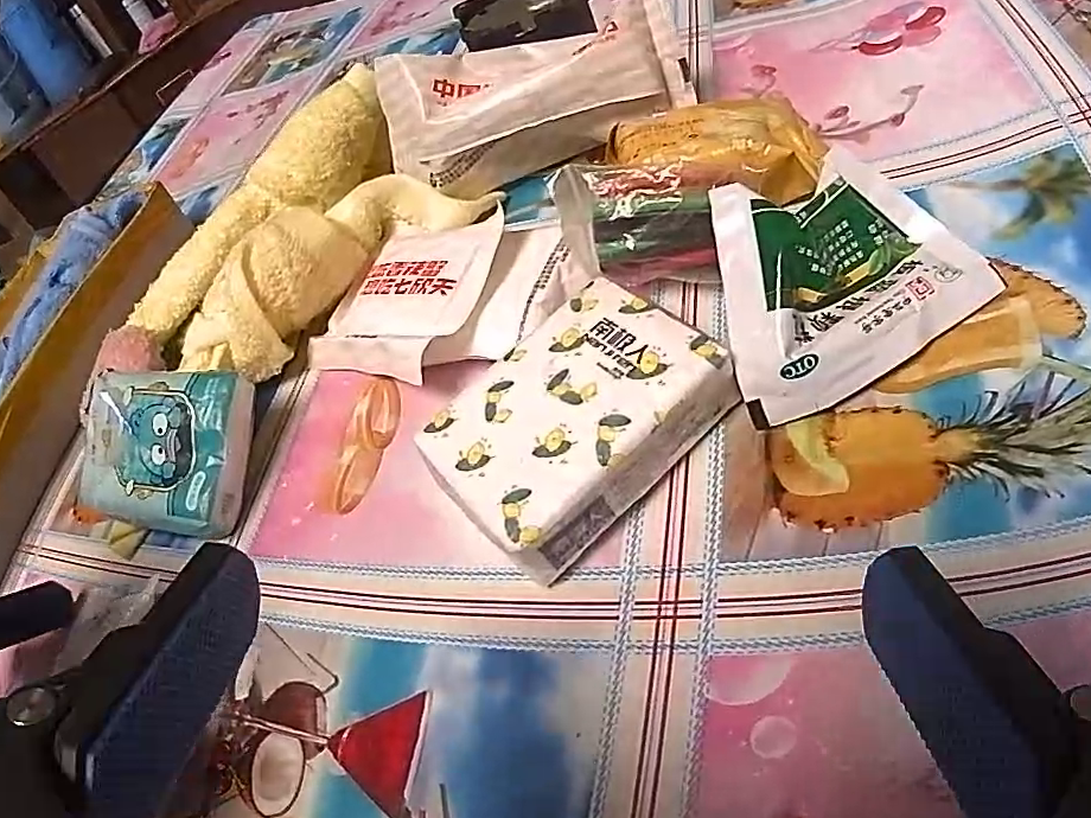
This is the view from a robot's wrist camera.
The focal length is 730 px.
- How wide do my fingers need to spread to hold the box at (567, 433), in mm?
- I'd say 73 millimeters.
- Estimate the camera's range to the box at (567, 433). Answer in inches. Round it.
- Roughly 7 inches.
